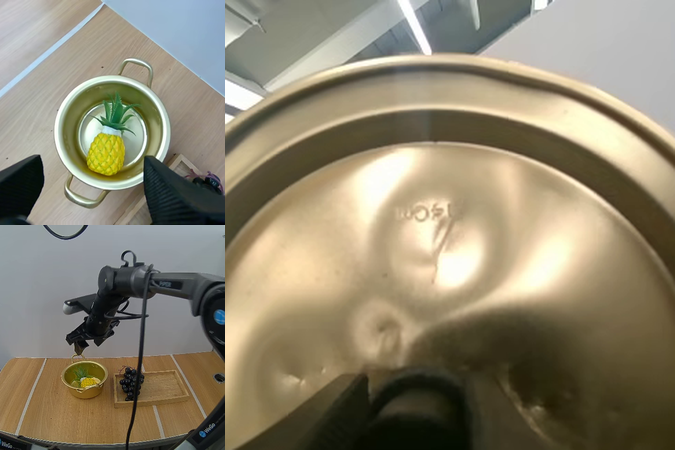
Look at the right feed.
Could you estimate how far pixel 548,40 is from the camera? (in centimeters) roughly 55.4 centimeters
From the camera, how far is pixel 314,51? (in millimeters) roughly 3254 millimeters
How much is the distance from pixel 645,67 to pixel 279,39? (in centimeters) roughly 286.7 centimeters
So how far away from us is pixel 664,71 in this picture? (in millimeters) roughly 512 millimeters
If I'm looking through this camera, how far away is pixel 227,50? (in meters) roughly 2.948 meters
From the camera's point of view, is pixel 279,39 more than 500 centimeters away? no
